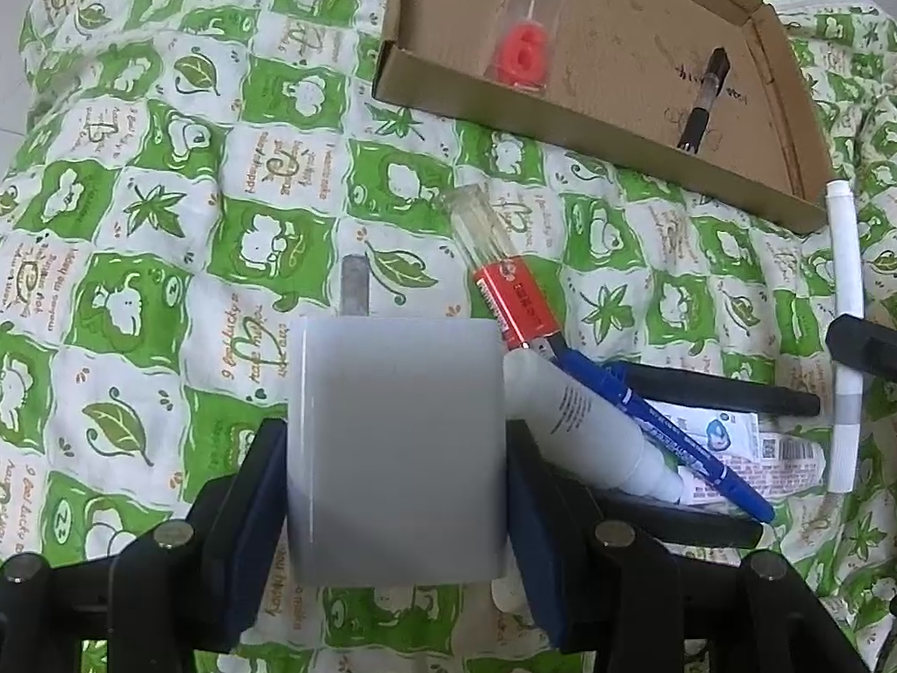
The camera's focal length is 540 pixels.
Which of the white charger or the bottle @ (x=581, y=432) would come nearer the other if slid rightward in the camera's view?
[A] the white charger [B] the bottle
-> A
Turn this picture upside down. Is the white charger then on the left or right of the bottle @ (x=581, y=432)?
[A] right [B] left
-> A
Considering only the bottle @ (x=581, y=432) and the white charger, is the bottle @ (x=581, y=432) in the background or the foreground?
[A] the foreground [B] the background
-> B
